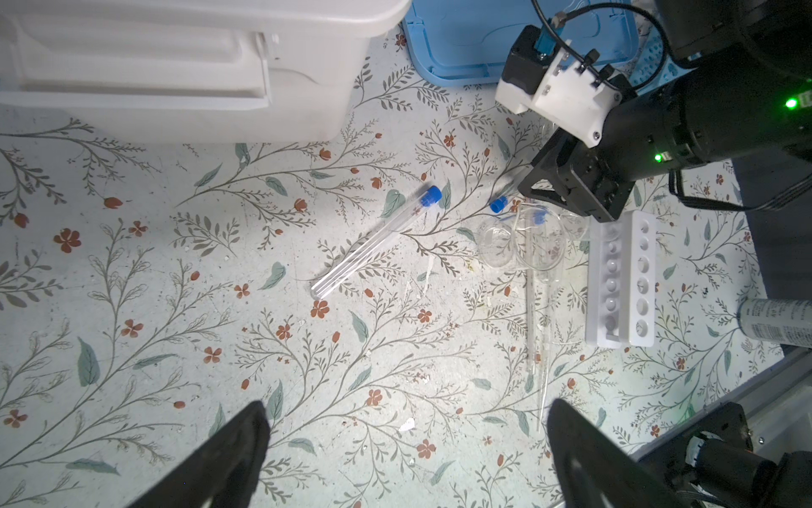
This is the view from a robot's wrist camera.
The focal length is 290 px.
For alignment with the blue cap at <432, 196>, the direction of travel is right.
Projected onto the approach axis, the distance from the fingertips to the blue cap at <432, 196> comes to 226 millimetres.
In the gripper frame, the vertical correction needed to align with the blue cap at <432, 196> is 5 millimetres up.
